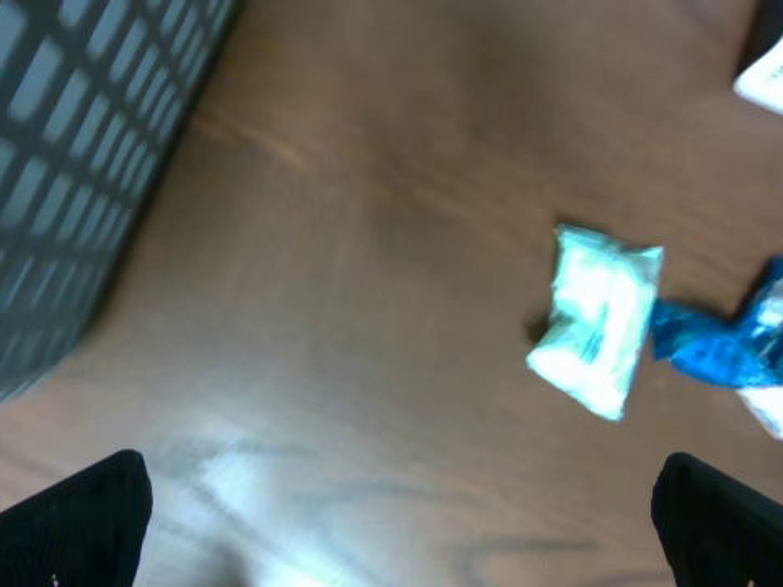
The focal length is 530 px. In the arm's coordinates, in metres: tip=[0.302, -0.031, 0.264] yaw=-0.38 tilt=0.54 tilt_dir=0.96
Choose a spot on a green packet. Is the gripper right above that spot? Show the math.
Green packet: pixel (584, 353)
Going straight down, the gripper lands at: (340, 370)
Offset right in the image: about 0.159 m
Offset up in the image: about 0.014 m
Image right, in the arm's axes = (cos(yaw), sin(yaw)) = (cos(-0.38), sin(-0.38)) = (0.929, -0.371)
Image up, in the arm's axes = (-sin(yaw), cos(yaw)) = (0.371, 0.929)
Move = offset right * image right + offset up * image up = 0.159 * (0.929, -0.371) + 0.014 * (0.371, 0.929) = (0.153, -0.046) m
Goal = tip + move = (0.302, -0.031) + (0.153, -0.046) = (0.455, -0.077) m
Distance to move = sqrt(0.153^2 + (-0.046)^2) = 0.160 m
Lined up (within 0.02 m)? 0.160 >= 0.02, so no
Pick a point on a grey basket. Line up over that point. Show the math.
Grey basket: pixel (33, 90)
Going straight down, the gripper lands at: (340, 370)
Offset right in the image: about -0.114 m
Offset up in the image: about 0.108 m
Image right, in the arm's axes = (cos(yaw), sin(yaw)) = (cos(-0.38), sin(-0.38)) = (0.929, -0.371)
Image up, in the arm's axes = (-sin(yaw), cos(yaw)) = (0.371, 0.929)
Move = offset right * image right + offset up * image up = -0.114 * (0.929, -0.371) + 0.108 * (0.371, 0.929) = (-0.066, 0.143) m
Goal = tip + move = (0.302, -0.031) + (-0.066, 0.143) = (0.236, 0.112) m
Distance to move = sqrt((-0.066)^2 + 0.143^2) = 0.157 m
Already lined up (within 0.02 m)? 0.157 >= 0.02, so no
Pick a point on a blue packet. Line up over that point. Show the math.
Blue packet: pixel (747, 353)
Going straight down, the gripper lands at: (340, 370)
Offset right in the image: about 0.271 m
Offset up in the image: about 0.016 m
Image right, in the arm's axes = (cos(yaw), sin(yaw)) = (cos(-0.38), sin(-0.38)) = (0.929, -0.371)
Image up, in the arm's axes = (-sin(yaw), cos(yaw)) = (0.371, 0.929)
Move = offset right * image right + offset up * image up = 0.271 * (0.929, -0.371) + 0.016 * (0.371, 0.929) = (0.258, -0.086) m
Goal = tip + move = (0.302, -0.031) + (0.258, -0.086) = (0.560, -0.117) m
Distance to move = sqrt(0.258^2 + (-0.086)^2) = 0.272 m
Already lined up (within 0.02 m)? 0.272 >= 0.02, so no
